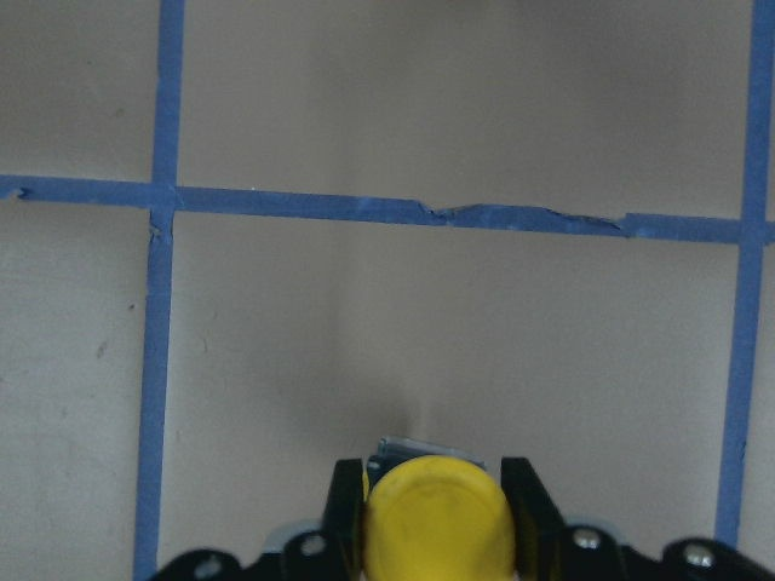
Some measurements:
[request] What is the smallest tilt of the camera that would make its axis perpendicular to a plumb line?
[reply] about 87°
